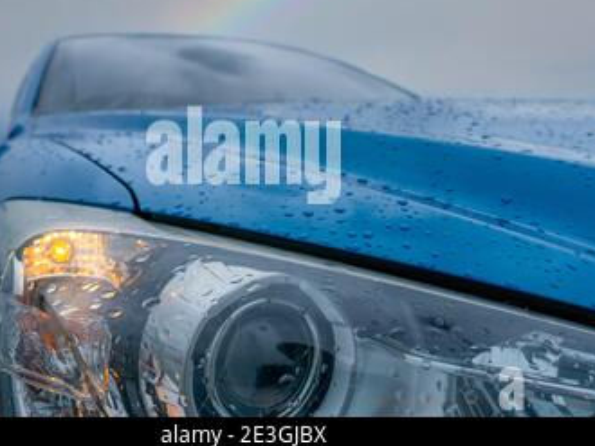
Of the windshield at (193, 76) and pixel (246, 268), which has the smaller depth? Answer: Pixel (246, 268) is nearer the lens.
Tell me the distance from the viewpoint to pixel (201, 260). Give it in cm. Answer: About 133.4 cm.
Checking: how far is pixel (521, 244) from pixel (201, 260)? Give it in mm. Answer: 472 mm
